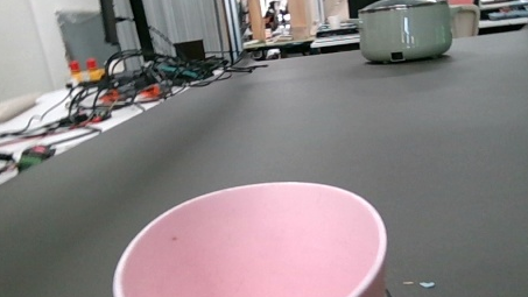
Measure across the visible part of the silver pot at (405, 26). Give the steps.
Actual size: about 22.9 cm
Edge pixels: (360, 25), (450, 20)
Size in the image = sqrt((450 - 360)^2 + (25 - 20)^2) = 90 px
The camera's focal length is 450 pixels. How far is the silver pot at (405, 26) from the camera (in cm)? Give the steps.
Distance from the camera = focal length * actual size / size in the image = 450 * 22.9 / 90 = 114.5 cm
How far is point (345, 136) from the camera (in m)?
0.529
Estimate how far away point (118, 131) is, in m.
0.749
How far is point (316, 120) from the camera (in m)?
0.632
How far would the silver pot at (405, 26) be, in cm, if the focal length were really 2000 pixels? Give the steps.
Distance from the camera = focal length * actual size / size in the image = 2000 * 22.9 / 90 = 508.9 cm
